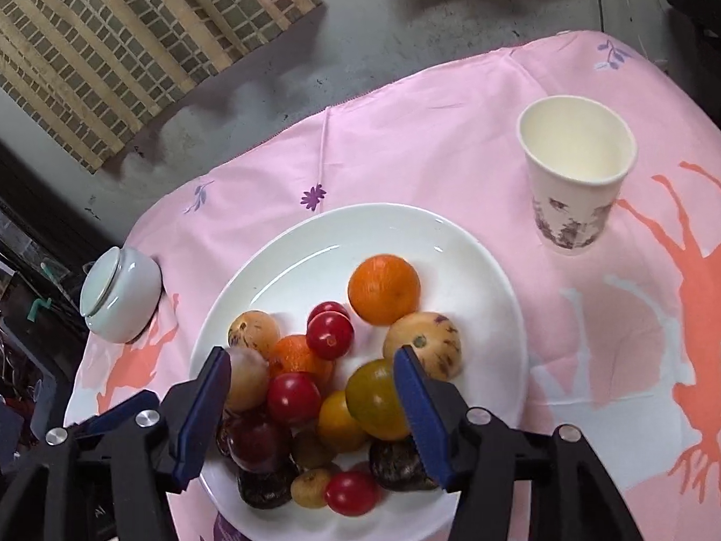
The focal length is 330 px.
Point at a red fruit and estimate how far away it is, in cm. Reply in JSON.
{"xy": [331, 331], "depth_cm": 21.3}
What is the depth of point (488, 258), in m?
0.178
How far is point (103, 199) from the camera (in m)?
1.166
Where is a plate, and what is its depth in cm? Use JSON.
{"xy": [304, 268], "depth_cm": 28.4}
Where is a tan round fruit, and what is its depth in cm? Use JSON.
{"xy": [432, 336], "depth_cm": 17.0}
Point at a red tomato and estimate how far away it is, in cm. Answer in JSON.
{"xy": [352, 494], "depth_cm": 14.9}
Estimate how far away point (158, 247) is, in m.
0.477
